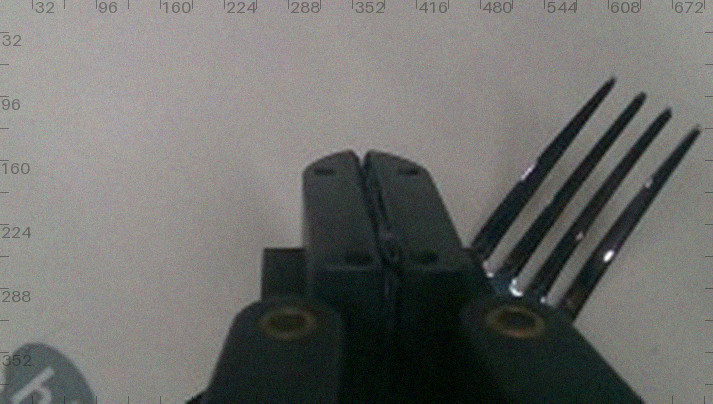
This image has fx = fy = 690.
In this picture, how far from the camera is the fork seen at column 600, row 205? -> I'd say 5.6 inches.
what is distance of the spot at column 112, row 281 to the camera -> Roughly 5.5 inches from the viewpoint.
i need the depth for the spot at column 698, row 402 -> About 5.5 inches from the camera.
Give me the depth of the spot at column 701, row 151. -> The spot at column 701, row 151 sits about 5.7 inches away.
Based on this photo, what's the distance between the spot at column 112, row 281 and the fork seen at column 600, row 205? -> Best guess: 4.0 inches.
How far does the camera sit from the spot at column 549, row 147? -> About 5.7 inches.
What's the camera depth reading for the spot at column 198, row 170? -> Depth: 5.7 inches.
